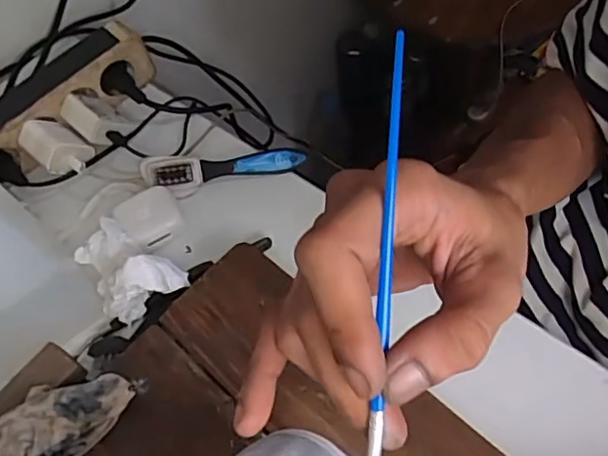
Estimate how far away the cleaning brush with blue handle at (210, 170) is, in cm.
52.3
